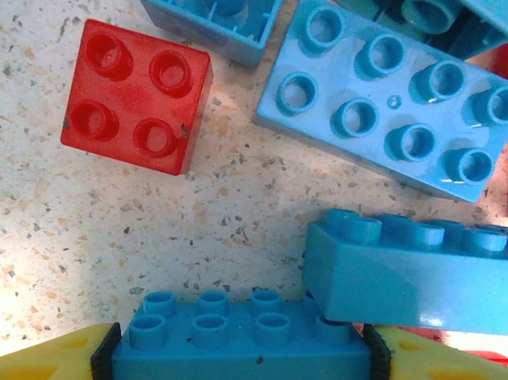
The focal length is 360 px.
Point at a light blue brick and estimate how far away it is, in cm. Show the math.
Pixel: (394, 270)
Edges: (414, 326), (423, 224)
Span in pixels = sqrt((423 - 414)^2 + (326 - 224)^2) = 102 px
True span ≈ 2.5 cm
Depth = focal length * true span / span in pixels = 360 * 2.5 / 102 = 8.8 cm
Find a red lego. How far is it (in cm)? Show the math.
Pixel: (139, 85)
Edges: (119, 160), (152, 38)
Span in pixels = sqrt((152 - 119)^2 + (160 - 38)^2) = 126 px
True span ≈ 3.1 cm
Depth = focal length * true span / span in pixels = 360 * 3.1 / 126 = 8.9 cm
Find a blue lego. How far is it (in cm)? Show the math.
Pixel: (356, 88)
Edges: (278, 56), (502, 148)
Span in pixels = sqrt((502 - 278)^2 + (148 - 56)^2) = 242 px
True span ≈ 6.2 cm
Depth = focal length * true span / span in pixels = 360 * 6.2 / 242 = 9.2 cm
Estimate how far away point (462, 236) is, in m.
0.091
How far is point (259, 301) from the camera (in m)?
0.102
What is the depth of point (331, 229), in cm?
9.9
